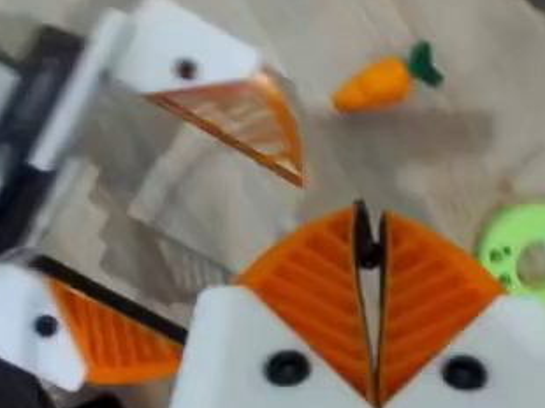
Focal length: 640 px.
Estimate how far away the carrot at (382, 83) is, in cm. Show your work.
Physical size ≈ 6.9 cm
Endpoints: (335, 103), (431, 63)
Apparent size = √((431 − 335)² + (103 − 63)²) = 104 px
Distance from the camera = focal length × physical size / apparent size = 640 × 6.9 / 104 = 42.5 cm
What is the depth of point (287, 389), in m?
0.13
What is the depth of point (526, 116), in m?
0.47
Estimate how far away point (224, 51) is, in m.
0.27
